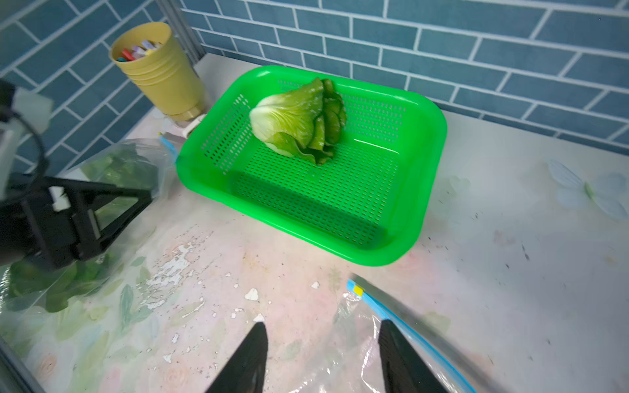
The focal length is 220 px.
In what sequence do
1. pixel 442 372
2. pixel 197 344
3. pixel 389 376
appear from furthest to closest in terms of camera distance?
pixel 197 344 > pixel 442 372 > pixel 389 376

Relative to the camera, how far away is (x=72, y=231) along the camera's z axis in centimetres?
20.1

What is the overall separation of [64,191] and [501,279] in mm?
513

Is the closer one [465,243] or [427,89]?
[465,243]

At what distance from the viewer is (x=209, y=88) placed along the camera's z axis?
0.591 m

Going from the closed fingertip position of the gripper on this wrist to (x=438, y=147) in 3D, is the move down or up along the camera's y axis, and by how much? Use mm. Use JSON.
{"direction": "up", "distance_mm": 121}

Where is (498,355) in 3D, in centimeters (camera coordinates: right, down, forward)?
(23.0, 18.0, 28.0)

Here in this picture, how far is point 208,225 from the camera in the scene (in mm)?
411

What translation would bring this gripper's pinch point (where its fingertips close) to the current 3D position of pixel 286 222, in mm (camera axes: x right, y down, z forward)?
(-41, -27, 191)

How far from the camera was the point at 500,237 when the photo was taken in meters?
0.339

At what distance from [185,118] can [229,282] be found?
1.192ft

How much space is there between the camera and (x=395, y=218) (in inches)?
13.31

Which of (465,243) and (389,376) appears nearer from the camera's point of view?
(389,376)

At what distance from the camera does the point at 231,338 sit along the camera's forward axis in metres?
0.326

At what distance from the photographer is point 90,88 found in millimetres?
504

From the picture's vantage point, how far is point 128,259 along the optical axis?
1.320 ft

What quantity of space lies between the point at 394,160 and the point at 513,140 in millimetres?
221

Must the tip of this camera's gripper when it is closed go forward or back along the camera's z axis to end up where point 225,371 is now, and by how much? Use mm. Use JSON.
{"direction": "back", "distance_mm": 27}

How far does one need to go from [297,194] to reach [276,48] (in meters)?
0.376

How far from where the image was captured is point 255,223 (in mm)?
401

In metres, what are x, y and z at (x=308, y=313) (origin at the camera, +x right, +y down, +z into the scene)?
(-0.013, 0.152, 0.327)

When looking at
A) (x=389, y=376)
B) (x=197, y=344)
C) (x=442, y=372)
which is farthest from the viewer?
(x=197, y=344)

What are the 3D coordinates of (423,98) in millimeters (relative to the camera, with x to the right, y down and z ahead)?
(163, -151, 339)

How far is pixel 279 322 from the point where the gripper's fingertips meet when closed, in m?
0.263

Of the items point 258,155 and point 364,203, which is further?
point 258,155

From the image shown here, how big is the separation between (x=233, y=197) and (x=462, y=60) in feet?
1.415

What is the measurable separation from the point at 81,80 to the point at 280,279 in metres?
0.605
